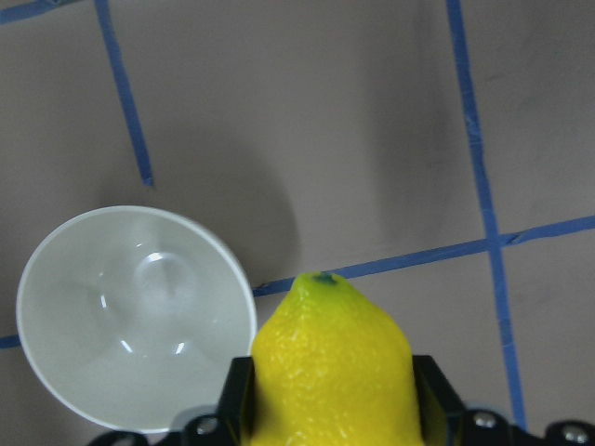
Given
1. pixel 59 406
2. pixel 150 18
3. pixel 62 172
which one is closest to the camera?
pixel 150 18

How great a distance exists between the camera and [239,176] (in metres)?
0.324

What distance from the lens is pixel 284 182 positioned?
32.4 centimetres

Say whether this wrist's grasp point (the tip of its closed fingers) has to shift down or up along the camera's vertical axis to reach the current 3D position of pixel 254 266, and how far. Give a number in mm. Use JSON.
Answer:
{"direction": "up", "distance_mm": 24}

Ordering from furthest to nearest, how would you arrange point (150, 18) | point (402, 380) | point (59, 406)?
point (59, 406), point (150, 18), point (402, 380)

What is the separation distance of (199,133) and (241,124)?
0.032 meters

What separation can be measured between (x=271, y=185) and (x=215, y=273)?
81 millimetres

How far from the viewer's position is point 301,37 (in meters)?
0.306

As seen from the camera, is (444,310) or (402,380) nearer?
(402,380)

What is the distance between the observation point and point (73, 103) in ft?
1.040

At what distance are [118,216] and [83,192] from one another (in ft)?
0.258

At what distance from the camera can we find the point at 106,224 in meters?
0.285

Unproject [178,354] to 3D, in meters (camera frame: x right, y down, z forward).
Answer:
(-0.096, 0.105, 0.344)

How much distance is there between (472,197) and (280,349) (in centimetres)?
23.4

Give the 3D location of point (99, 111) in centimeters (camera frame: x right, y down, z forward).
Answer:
(-14.7, -8.2, 31.8)

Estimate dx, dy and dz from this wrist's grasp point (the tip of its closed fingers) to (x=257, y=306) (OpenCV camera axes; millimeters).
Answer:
(-45, 8, 182)

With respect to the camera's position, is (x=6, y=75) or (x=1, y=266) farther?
(x=1, y=266)

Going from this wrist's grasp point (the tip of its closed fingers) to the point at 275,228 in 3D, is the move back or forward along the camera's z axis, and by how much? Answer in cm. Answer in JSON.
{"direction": "forward", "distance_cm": 17.0}

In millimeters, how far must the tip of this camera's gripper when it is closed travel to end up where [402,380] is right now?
31

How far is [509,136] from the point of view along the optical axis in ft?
1.031

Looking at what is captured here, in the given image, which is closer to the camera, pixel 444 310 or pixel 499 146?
pixel 499 146

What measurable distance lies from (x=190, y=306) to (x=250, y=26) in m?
0.214

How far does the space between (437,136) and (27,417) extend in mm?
406

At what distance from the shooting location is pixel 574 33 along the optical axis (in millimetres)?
301

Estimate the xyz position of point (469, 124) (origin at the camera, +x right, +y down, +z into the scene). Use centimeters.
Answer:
(12.4, -7.1, 31.4)

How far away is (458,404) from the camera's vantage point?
0.120m

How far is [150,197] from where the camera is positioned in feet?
1.078
